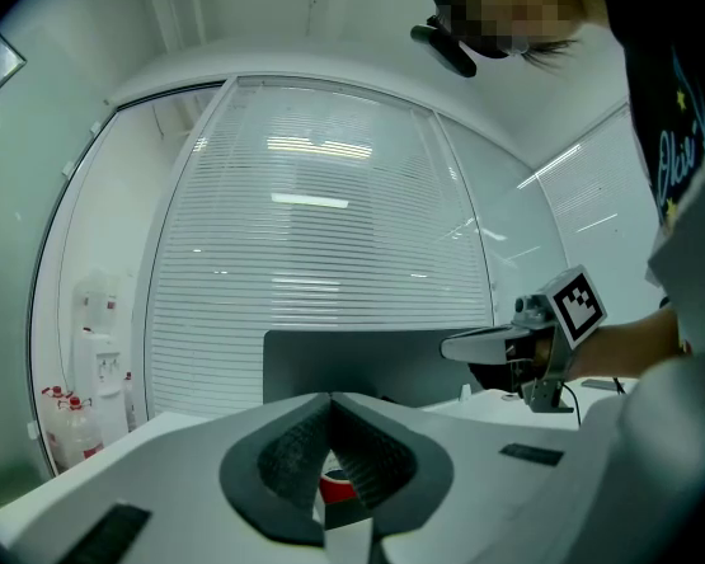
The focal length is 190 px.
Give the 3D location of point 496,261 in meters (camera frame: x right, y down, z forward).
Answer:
(0.661, -0.102, 0.787)

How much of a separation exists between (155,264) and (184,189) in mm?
276

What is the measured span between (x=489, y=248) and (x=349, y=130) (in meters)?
0.820

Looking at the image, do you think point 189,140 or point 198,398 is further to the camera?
point 189,140

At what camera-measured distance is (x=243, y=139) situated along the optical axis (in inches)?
23.14

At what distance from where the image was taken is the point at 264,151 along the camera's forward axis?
0.599m

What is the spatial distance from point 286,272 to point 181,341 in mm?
359

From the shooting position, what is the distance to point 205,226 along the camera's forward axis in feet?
1.558

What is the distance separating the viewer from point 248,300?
47.1cm

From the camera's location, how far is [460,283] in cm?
70.1

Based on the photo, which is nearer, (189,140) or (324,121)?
(189,140)

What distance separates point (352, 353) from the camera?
47.4cm

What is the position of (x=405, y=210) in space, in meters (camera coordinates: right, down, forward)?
(0.205, -0.273, 0.704)

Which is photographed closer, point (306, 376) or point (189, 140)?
point (306, 376)

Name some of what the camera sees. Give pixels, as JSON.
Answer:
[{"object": "tape roll", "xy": [335, 489]}]

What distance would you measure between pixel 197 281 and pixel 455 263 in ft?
2.899

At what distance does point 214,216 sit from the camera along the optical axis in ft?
1.608

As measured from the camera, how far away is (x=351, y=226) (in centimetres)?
61.7
